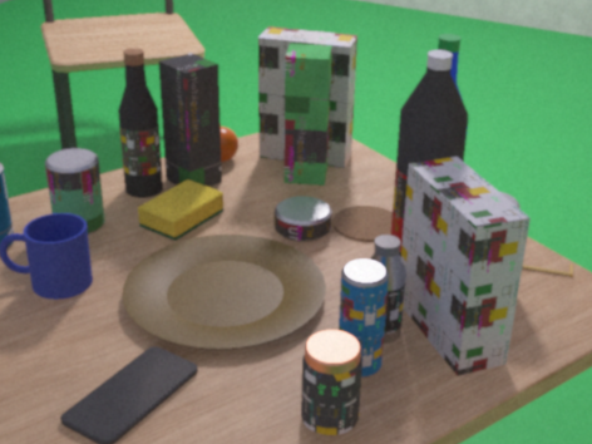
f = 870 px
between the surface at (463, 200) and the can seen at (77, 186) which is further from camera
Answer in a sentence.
The can seen at (77, 186), it's more distant.
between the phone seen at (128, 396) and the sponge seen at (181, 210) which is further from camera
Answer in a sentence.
The sponge, it's more distant.
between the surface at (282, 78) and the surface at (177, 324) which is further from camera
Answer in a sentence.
The surface at (282, 78), it's more distant.
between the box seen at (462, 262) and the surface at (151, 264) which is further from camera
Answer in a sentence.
The surface at (151, 264), it's more distant.
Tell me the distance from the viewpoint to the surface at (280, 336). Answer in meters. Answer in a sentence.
The depth is 1.058m.
